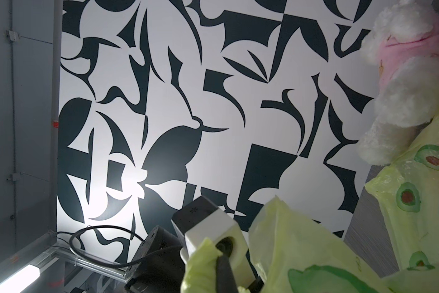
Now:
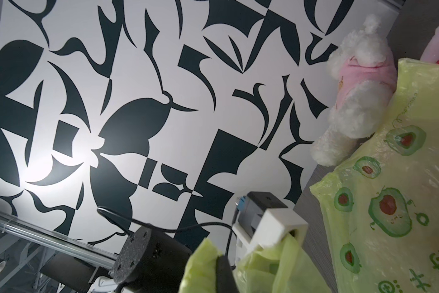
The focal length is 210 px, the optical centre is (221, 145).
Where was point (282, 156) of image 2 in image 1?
[327, 161]
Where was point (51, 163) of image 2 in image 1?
[106, 199]
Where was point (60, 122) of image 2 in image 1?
[110, 161]
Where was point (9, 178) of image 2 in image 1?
[76, 217]
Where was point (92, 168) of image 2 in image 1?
[139, 199]
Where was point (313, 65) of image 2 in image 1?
[345, 57]
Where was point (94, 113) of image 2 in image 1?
[136, 148]
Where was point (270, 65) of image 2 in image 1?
[296, 68]
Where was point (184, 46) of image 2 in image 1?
[207, 70]
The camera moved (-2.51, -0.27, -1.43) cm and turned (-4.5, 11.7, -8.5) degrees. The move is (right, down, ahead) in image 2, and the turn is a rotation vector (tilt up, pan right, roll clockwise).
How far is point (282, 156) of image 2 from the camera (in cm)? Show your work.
Match in image 1: (327, 161)
Lens distortion: small
Without the rotation = (327, 161) rotated by (4.5, -11.7, 8.5) degrees = (275, 155)
Parallax in x = 275 - 282 = -7 px, too small to triangulate
Estimated depth ≈ 66.2 cm
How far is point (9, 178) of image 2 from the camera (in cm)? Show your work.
Match in image 1: (76, 217)
Lens distortion: small, but non-square pixels can throw off triangulation
Estimated depth ≈ 66.8 cm
